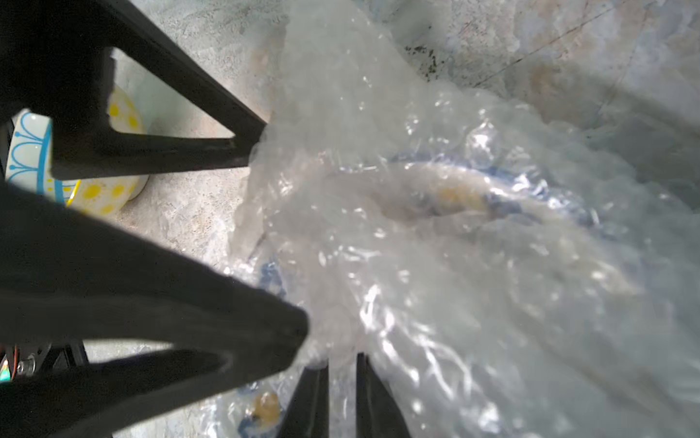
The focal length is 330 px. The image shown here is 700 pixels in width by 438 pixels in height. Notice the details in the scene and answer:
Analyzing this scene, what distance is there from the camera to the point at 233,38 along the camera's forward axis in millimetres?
209

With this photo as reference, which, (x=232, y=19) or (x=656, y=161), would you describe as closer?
(x=656, y=161)

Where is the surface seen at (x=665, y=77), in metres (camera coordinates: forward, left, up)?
(0.109, -0.103, 0.044)

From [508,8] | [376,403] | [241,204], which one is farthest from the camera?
[241,204]

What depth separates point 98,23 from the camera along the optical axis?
9.4 centimetres

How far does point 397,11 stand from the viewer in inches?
6.05

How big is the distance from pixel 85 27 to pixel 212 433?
0.602 feet

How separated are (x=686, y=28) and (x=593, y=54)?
0.081ft

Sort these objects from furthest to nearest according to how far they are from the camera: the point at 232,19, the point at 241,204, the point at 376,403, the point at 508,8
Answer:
the point at 232,19
the point at 241,204
the point at 508,8
the point at 376,403

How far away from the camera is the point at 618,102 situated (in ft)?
0.374

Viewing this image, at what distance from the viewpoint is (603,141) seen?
0.378 ft

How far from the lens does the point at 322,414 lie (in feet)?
0.263

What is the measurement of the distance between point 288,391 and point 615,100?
0.150m

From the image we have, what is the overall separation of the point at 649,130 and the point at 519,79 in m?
0.043

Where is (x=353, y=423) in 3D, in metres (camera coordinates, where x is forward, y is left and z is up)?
(0.114, -0.001, -0.062)

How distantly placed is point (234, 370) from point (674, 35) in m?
0.163

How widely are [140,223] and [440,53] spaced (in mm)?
226

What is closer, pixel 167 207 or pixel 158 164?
pixel 158 164

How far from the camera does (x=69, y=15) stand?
0.301 ft

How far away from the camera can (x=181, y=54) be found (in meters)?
0.107

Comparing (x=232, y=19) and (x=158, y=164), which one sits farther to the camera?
(x=232, y=19)

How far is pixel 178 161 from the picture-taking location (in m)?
0.128

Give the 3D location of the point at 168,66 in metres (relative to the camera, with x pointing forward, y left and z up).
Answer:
(0.106, 0.063, 0.049)
